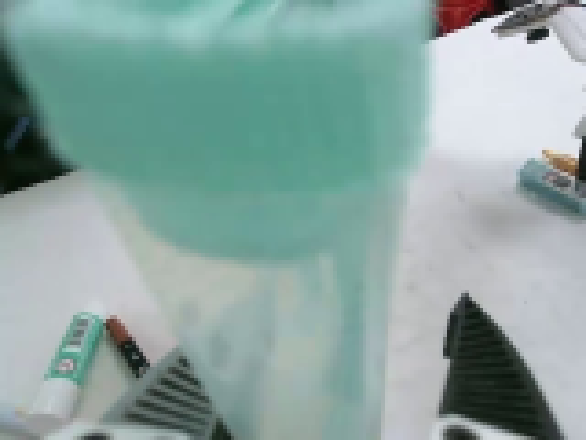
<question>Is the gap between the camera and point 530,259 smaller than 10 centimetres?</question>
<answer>no</answer>
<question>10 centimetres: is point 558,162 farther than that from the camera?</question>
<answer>yes</answer>
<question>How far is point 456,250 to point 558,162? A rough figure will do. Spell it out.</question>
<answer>ten centimetres</answer>
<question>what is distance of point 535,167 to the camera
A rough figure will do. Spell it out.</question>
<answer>twenty-nine centimetres</answer>
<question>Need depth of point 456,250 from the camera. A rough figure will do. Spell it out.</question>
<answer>twenty-six centimetres</answer>
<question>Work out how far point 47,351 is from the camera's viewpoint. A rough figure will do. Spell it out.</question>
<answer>twenty-nine centimetres</answer>
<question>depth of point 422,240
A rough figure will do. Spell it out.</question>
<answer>twenty-eight centimetres</answer>
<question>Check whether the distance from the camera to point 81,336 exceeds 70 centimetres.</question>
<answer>no</answer>
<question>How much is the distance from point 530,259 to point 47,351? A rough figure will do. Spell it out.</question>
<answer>thirty-three centimetres</answer>
